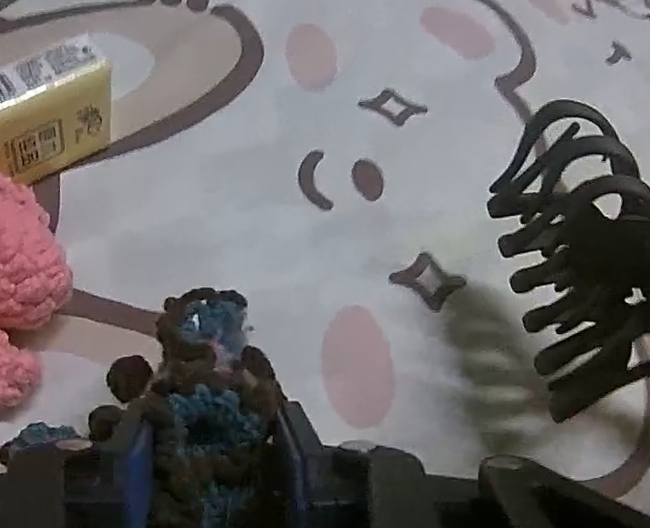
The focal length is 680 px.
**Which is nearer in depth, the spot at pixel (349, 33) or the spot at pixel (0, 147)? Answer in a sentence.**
Of the spot at pixel (349, 33) and the spot at pixel (0, 147), the shallower in depth is the spot at pixel (0, 147).

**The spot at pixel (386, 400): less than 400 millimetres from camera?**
Yes.

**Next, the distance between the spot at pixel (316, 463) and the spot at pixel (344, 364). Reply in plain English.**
Straight-line distance, the spot at pixel (316, 463) to the spot at pixel (344, 364): 147 millimetres.

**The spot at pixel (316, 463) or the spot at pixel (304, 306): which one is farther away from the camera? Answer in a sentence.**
Of the spot at pixel (316, 463) and the spot at pixel (304, 306), the more distant from the viewpoint is the spot at pixel (304, 306).

